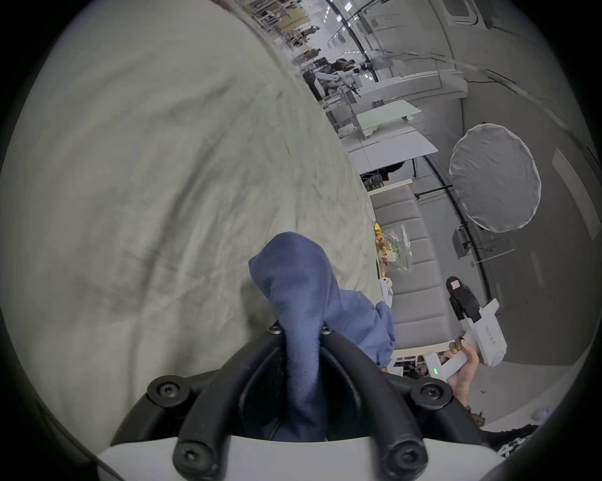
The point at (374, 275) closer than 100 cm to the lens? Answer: yes
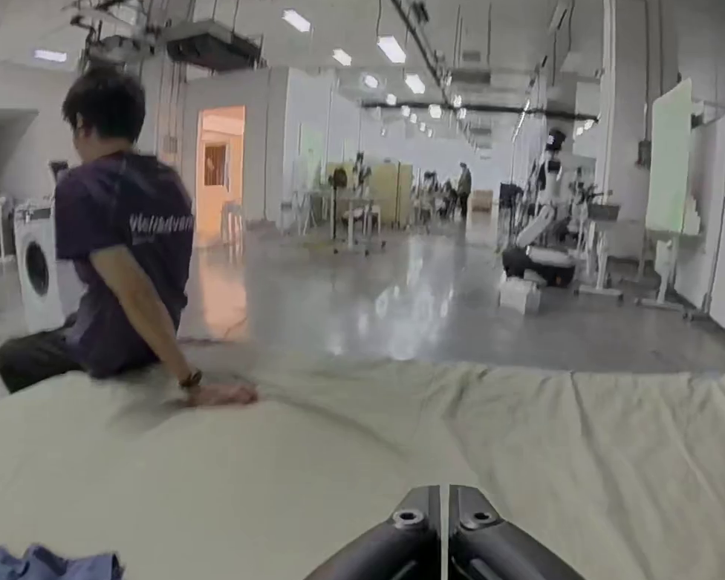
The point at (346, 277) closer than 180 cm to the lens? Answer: no
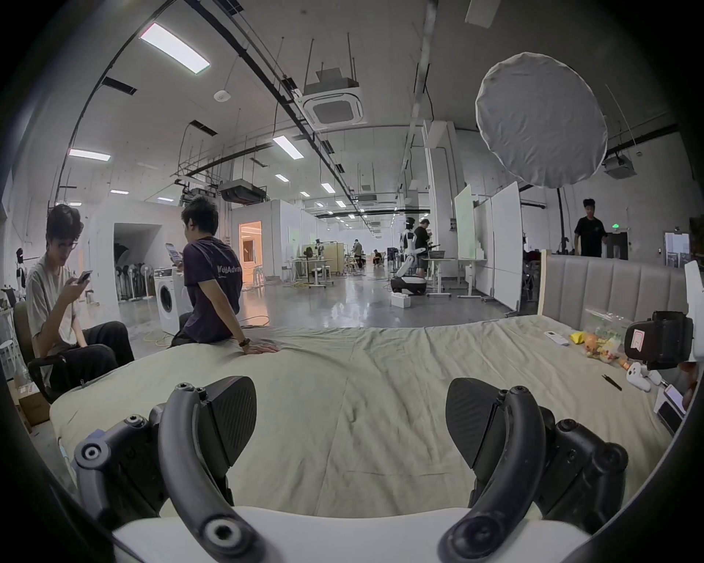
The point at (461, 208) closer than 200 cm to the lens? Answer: no
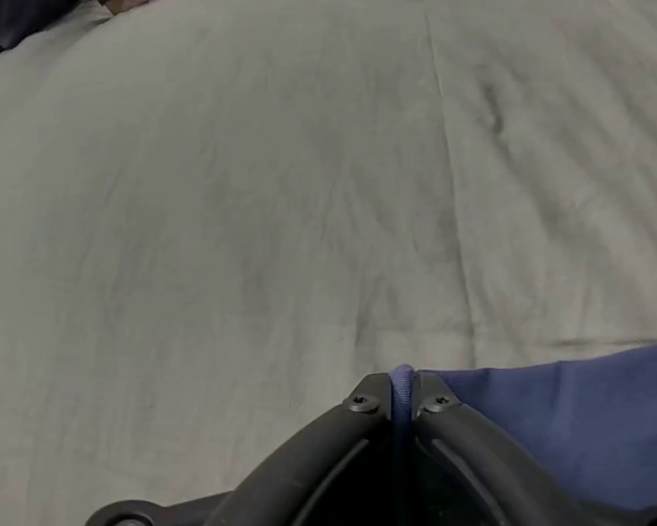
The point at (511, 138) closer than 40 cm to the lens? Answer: yes
